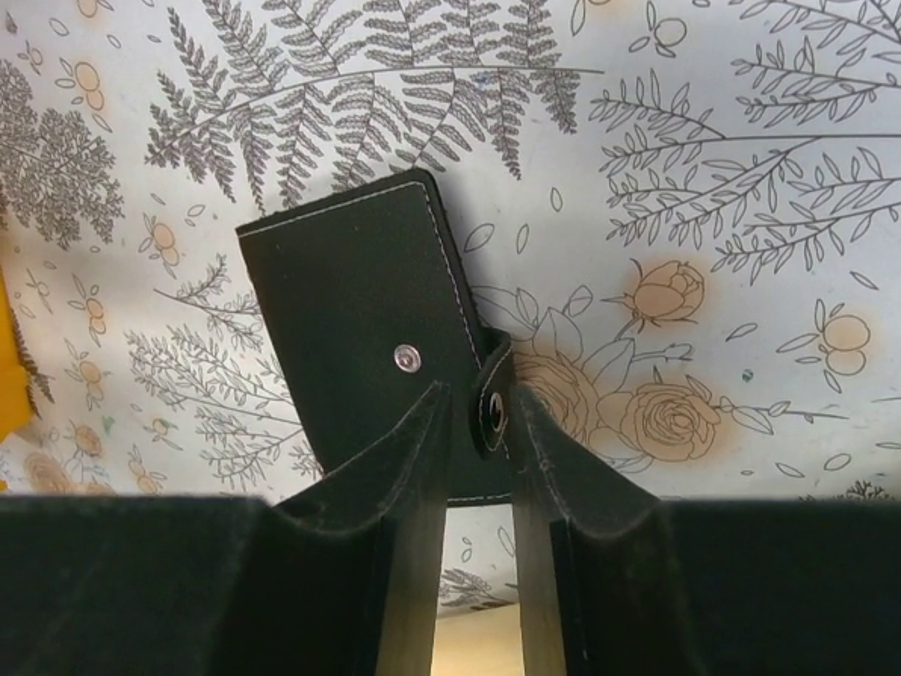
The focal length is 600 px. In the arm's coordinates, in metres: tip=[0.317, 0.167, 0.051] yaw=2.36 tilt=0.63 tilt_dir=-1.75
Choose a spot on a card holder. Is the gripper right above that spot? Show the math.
Card holder: at (354, 271)
Going straight down, the gripper lands at: (514, 356)
Error right in the image ≈ -0.047 m
Error up in the image ≈ 0.022 m
Image right, in the arm's axes = (cos(yaw), sin(yaw)) = (cos(2.36), sin(2.36)) = (-0.710, 0.704)
Image up, in the arm's axes = (-sin(yaw), cos(yaw)) = (-0.704, -0.710)
Move = error right × image right + error up × image up = -0.047 × (-0.710, 0.704) + 0.022 × (-0.704, -0.710) = (0.018, -0.049) m
Target = tip + move = (0.317, 0.167) + (0.018, -0.049) = (0.335, 0.118) m
Length of the move = √(0.018² + (-0.049)²) = 0.052 m
Lined up (within 0.02 m)? 0.052 ≥ 0.02, so no
